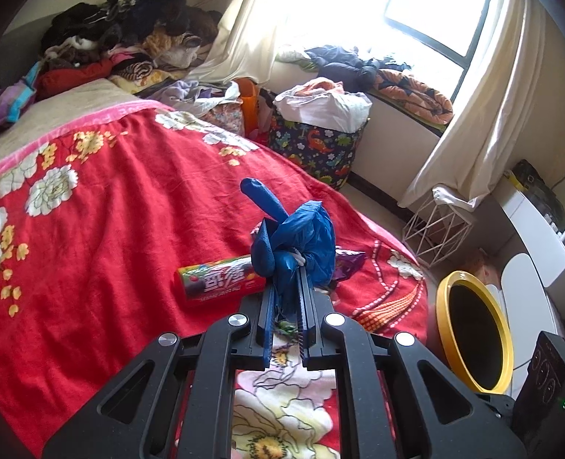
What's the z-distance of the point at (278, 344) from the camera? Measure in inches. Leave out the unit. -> 7.3
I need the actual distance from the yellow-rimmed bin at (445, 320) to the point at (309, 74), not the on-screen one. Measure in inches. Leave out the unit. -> 62.4
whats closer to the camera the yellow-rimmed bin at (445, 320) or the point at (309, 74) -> yellow-rimmed bin at (445, 320)
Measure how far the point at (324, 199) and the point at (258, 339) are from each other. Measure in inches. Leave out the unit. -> 11.2
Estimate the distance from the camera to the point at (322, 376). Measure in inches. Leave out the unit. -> 6.5
